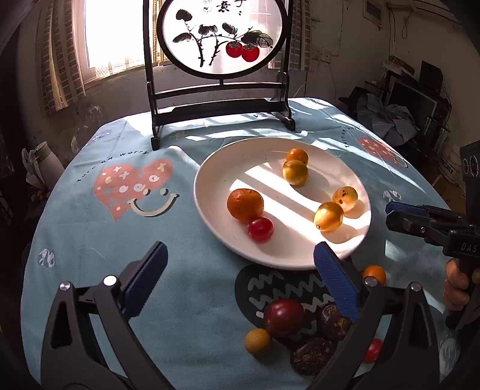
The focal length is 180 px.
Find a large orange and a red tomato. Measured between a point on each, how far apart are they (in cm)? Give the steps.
Large orange: pixel (244, 202), depth ≈ 21.2 cm
Red tomato: pixel (260, 229), depth ≈ 19.8 cm
Offset across the image ≈ 3.4 cm
Depth offset = 21.2 − 19.8 = 1.4 cm
Distance = √(offset across the image² + depth offset²) = √(3.4² + 1.4²) = 3.7 cm
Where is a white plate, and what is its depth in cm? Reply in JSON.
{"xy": [252, 163], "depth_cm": 32.2}
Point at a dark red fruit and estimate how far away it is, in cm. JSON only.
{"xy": [284, 317], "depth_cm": 12.6}
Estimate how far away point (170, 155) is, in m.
0.334
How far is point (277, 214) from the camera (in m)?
0.242
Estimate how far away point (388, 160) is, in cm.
34.8
